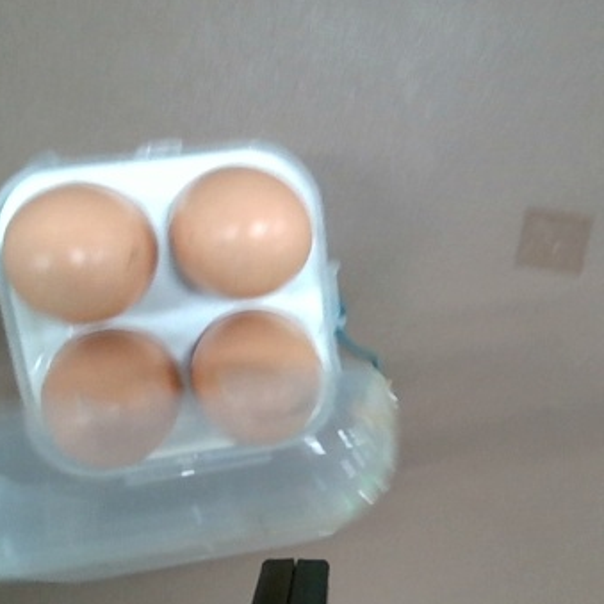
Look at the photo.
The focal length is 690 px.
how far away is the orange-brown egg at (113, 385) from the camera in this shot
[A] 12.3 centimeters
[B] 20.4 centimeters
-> B
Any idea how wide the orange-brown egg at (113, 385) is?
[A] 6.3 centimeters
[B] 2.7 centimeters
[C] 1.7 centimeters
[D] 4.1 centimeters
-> D
